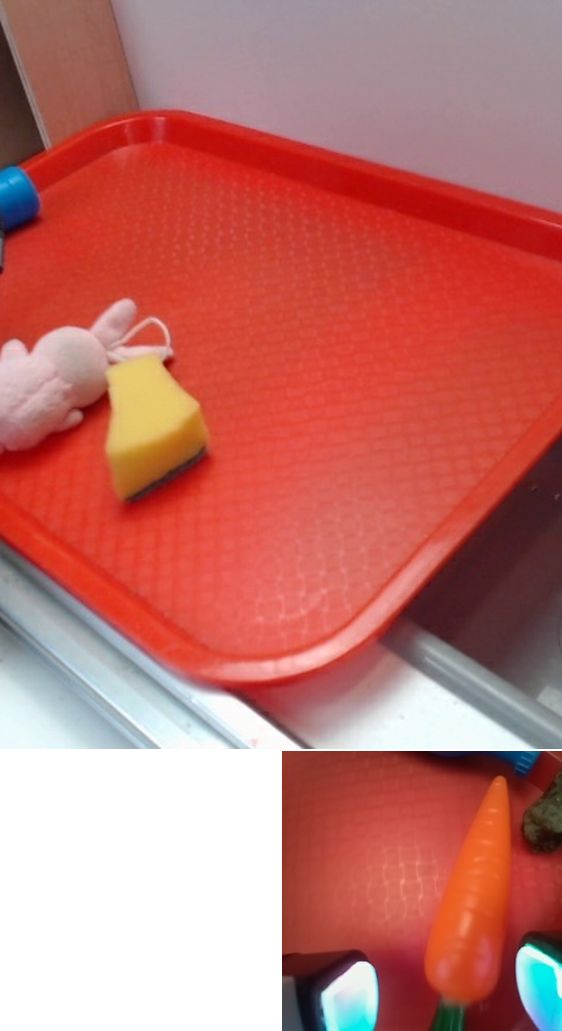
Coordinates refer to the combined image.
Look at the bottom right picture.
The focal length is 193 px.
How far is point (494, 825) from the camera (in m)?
0.08
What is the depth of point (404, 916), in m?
0.09
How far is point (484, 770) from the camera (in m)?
0.10
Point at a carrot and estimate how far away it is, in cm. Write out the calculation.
Position in the image: (475, 897)
Opposite edges: (442, 900), (507, 909)
Span in pixels = √((507 - 442)² + (909 - 900)²) = 66 px
Real span ≈ 2.6 cm
Distance from the camera = focal length × real span / span in pixels = 193 × 2.6 / 66 = 7.6 cm
